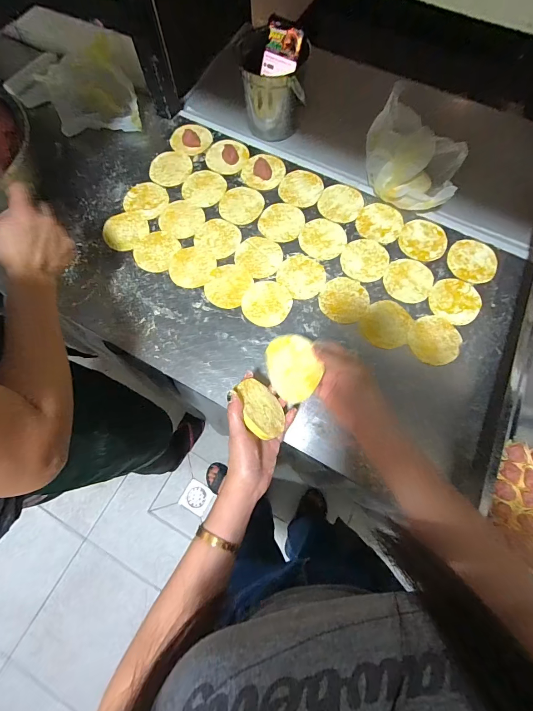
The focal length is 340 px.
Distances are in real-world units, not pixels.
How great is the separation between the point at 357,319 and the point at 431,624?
43.0 centimetres

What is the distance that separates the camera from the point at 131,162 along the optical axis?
682 mm

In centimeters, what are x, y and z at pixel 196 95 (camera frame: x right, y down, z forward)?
(-15.3, -57.3, 74.1)

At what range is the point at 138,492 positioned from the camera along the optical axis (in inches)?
48.97

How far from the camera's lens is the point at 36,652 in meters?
1.117

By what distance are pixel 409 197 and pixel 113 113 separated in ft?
2.016

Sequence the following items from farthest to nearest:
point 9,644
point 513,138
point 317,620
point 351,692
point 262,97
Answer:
point 9,644
point 513,138
point 262,97
point 317,620
point 351,692

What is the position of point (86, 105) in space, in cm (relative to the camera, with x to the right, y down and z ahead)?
(-36.9, -51.1, 68.9)

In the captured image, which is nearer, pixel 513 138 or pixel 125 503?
pixel 513 138

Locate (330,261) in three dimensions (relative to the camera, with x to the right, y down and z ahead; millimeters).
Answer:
(114, -169, 602)

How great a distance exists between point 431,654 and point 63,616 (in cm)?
143.6

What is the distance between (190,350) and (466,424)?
44.5 cm

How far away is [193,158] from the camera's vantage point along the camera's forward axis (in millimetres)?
678

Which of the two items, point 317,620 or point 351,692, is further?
point 317,620

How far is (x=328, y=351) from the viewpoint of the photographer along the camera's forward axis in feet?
1.443

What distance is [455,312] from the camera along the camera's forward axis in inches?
22.39

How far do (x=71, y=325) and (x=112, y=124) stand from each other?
17.31 inches

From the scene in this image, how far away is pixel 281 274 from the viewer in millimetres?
595

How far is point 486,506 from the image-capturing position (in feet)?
1.459

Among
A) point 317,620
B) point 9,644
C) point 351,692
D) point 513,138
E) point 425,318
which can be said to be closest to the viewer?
point 351,692

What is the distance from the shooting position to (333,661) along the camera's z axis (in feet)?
0.627

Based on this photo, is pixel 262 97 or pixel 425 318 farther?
pixel 262 97

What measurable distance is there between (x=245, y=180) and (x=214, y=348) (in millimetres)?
352
